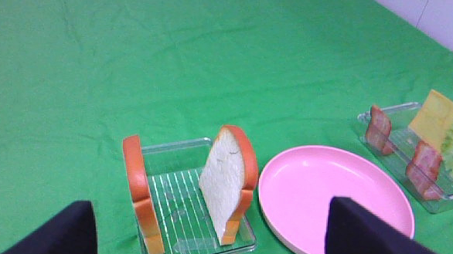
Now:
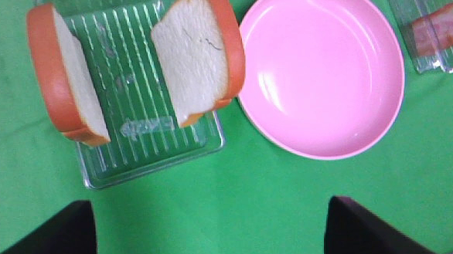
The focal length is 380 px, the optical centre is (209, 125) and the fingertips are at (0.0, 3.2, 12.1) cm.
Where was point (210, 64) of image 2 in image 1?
[234, 167]
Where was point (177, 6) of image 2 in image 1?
[213, 148]
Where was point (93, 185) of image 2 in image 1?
out of view
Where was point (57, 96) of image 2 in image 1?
[137, 179]
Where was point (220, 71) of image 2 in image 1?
[240, 166]
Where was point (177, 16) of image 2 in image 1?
[213, 154]
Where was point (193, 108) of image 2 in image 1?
[228, 213]
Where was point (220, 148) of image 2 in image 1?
[253, 247]
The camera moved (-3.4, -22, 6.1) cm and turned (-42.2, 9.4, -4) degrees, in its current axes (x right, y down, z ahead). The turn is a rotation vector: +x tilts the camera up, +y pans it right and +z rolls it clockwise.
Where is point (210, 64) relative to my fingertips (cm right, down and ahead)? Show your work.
Same point in image 1: (234, 167)
Lens distortion: small
Corrected for the turn = (234, 167) rotated by (42.2, -9.4, 4) degrees = (175, -151)
Shift in y = -151 - 64 = -215 px
Pixels from centre = -151 - 125 = -276 px
Depth = (focal length * move down - pixels from centre * move ahead) / shift = (380 * (-22) - (-276) * 6.1) / (-215) = (-8360 - (-1683.6)) / (-215) = -6676.4 / (-215) = 31.1 cm
Right of the camera = (x - centre x) * depth / focal length = (210 - 209) * 31.1 / 380 = 0.1 cm
Down from the camera = (y - centre y) * depth / focal length = (64 - 125) * 31.1 / 380 = -5.0 cm
From the fingertips = (right, down, depth) - fingertips = (0.1, -5.0, 31.1) - (0.0, 3.2, 12.1) = (0.1, -8.2, 19.0) cm
If I closed now, would that point be between the fingertips? no
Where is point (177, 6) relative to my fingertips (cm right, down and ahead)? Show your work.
Same point in image 1: (213, 148)
Lens distortion: small
Corrected for the turn = (213, 148) rotated by (42.2, -9.4, 4) degrees = (149, -185)
Shift in y = -185 - 6 = -191 px
Pixels from centre = -185 - 125 = -310 px
Depth = (focal length * move down - pixels from centre * move ahead) / shift = (380 * (-22) - (-310) * 6.1) / (-191) = (-8360 - (-1891)) / (-191) = -6469 / (-191) = 33.9 cm
Right of the camera = (x - centre x) * depth / focal length = (177 - 209) * 33.9 / 380 = -2.9 cm
Down from the camera = (y - centre y) * depth / focal length = (6 - 125) * 33.9 / 380 = -10.6 cm
From the fingertips = (right, down, depth) - fingertips = (-2.9, -10.6, 33.9) - (0.0, 3.2, 12.1) = (-2.9, -13.8, 21.8) cm
If I closed now, would that point be between the fingertips? no
